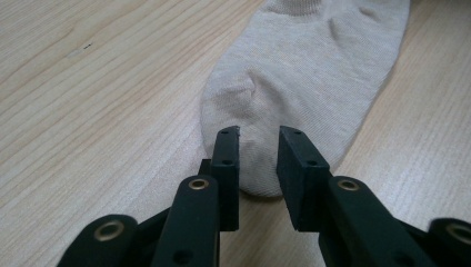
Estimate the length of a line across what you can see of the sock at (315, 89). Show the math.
Real size ≈ 7.9 cm
Endpoints: (233, 45), (365, 116)
Apparent size = √((365 - 233)² + (116 - 45)²) = 150 px
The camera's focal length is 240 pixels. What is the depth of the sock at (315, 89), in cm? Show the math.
Distance = focal length × real size / apparent size = 240 × 7.9 / 150 = 12.6 cm
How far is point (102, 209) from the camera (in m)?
0.108
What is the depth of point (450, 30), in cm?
14.8
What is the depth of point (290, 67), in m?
0.123
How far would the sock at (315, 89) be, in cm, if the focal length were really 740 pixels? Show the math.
Distance = focal length × real size / apparent size = 740 × 7.9 / 150 = 39.0 cm
